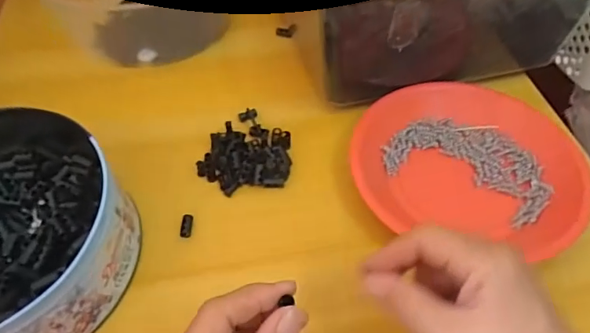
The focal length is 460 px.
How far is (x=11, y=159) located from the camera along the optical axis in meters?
0.404

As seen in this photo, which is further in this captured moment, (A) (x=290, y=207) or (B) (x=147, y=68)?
(B) (x=147, y=68)

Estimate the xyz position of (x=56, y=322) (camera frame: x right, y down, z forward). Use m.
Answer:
(-0.150, 0.098, 0.292)

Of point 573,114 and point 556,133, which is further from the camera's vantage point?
point 573,114

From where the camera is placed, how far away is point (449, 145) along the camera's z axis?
17.12 inches

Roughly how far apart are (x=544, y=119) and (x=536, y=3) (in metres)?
0.107

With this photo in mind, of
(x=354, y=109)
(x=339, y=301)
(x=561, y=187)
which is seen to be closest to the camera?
(x=339, y=301)

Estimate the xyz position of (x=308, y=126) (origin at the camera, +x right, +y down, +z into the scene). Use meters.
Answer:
(0.013, -0.039, 0.452)

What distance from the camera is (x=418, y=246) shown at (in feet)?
0.881

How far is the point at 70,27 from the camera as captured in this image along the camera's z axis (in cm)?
54.9

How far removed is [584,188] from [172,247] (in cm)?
33.8

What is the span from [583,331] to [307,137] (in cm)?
28.9

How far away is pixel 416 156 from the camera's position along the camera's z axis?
42.9 cm

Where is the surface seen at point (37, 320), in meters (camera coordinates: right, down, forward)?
(-0.154, 0.091, 0.277)

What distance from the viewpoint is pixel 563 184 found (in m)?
0.393

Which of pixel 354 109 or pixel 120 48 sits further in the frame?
pixel 120 48

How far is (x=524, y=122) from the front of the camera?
16.94 inches

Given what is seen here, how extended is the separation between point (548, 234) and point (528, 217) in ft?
0.072

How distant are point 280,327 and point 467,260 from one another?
107 mm

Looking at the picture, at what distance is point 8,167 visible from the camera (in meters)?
0.401

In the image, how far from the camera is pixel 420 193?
406 millimetres

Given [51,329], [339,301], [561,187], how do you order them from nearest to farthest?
1. [51,329]
2. [339,301]
3. [561,187]

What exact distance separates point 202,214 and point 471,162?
24.5 cm
